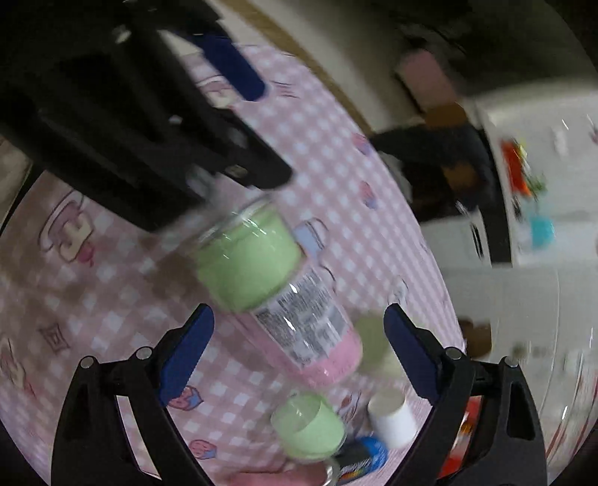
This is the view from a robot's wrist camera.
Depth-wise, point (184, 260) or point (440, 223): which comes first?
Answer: Looks like point (184, 260).
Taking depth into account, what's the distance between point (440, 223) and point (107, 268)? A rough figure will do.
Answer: Around 135 cm, point to point.
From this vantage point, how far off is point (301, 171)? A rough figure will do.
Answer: Its depth is about 20 cm.
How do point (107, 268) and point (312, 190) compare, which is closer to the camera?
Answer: Point (107, 268).
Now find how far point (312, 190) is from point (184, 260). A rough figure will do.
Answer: Close to 12 cm.
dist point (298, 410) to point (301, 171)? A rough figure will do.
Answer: I'd say 22 cm.
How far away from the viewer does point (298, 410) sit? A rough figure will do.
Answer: Somewhere near 18 cm.
